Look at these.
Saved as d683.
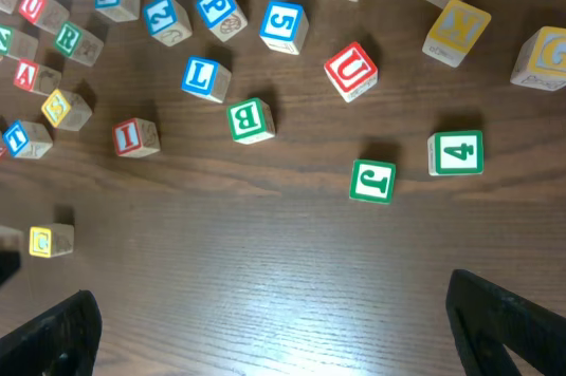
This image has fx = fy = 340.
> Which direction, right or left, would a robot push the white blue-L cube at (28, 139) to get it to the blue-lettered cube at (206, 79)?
right
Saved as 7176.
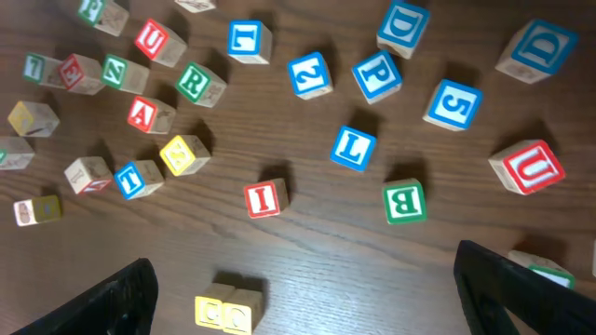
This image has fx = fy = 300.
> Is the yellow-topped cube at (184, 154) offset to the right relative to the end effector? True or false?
False
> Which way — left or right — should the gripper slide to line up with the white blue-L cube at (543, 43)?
right
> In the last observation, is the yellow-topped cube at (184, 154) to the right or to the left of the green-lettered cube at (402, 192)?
left
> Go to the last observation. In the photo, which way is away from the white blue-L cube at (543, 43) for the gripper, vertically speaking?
down
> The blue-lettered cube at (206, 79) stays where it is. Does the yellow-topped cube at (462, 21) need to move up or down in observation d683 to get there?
down
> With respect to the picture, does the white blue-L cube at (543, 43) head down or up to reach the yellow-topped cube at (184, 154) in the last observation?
down
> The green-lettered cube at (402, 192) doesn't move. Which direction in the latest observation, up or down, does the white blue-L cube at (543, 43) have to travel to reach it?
down
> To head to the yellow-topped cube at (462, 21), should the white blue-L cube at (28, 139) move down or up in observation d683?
up
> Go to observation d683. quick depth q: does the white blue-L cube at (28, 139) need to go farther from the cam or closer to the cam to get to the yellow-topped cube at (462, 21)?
closer
